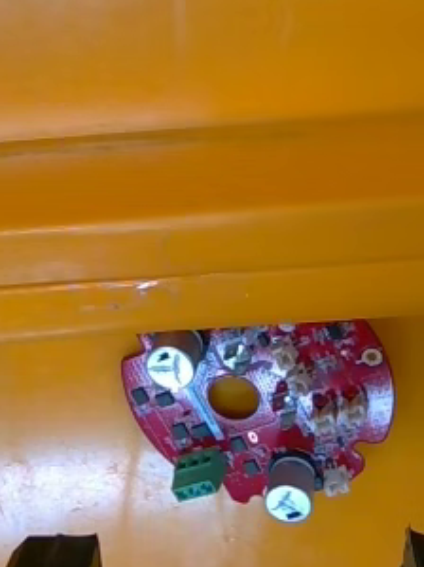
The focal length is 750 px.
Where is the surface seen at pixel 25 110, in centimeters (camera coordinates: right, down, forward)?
(-5.7, -5.3, 22.8)

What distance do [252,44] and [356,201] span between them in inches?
2.89

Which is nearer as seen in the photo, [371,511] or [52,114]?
[52,114]

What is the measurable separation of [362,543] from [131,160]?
0.175 meters

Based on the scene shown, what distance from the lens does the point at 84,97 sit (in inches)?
8.86

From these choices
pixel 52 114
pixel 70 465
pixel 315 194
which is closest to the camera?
pixel 315 194

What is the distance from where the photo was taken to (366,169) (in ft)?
0.607

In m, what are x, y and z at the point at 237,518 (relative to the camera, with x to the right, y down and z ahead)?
(0.010, 0.087, 0.289)

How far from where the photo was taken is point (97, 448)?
27.9 cm

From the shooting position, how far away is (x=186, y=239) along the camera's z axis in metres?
0.174

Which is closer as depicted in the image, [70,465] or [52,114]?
[52,114]

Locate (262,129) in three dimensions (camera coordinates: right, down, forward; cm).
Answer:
(1.5, -4.7, 22.3)

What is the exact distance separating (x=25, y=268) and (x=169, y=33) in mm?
85

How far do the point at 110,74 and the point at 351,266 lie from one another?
0.323 feet

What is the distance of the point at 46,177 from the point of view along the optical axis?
0.675 feet

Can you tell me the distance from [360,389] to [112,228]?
0.364ft

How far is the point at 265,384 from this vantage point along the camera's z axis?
9.89 inches

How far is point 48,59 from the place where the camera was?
0.221m

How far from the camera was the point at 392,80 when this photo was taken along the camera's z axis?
217 millimetres

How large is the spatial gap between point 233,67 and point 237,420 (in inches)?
4.73

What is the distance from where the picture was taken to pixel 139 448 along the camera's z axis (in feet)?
0.912

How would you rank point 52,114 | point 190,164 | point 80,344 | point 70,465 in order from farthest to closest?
point 70,465 → point 80,344 → point 52,114 → point 190,164

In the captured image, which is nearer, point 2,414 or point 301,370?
point 301,370
